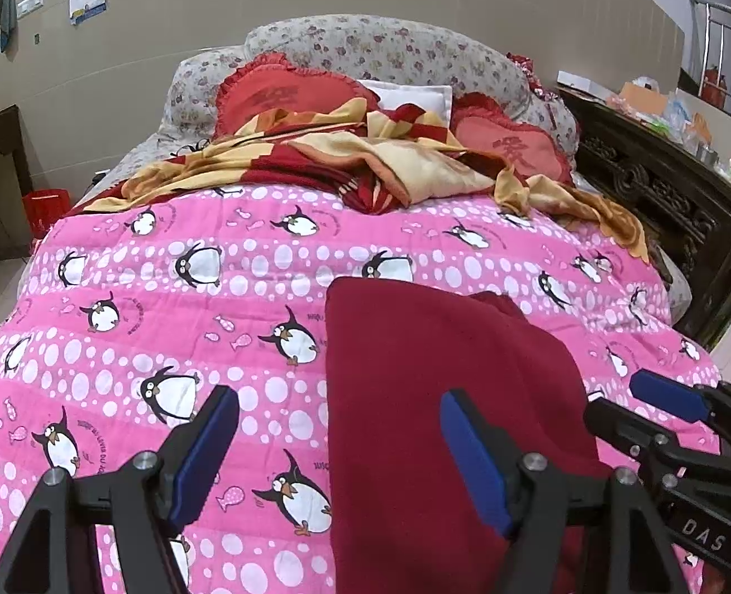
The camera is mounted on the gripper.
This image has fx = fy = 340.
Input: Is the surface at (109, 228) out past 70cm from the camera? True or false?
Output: False
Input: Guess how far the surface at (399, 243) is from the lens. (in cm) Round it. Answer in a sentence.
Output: The camera is 35cm from the surface at (399, 243).
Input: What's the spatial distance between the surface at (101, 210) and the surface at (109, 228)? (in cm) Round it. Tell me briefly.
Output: 9cm or so.
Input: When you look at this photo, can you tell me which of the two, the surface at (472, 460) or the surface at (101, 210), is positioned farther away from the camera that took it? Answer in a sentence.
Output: The surface at (101, 210) is more distant.
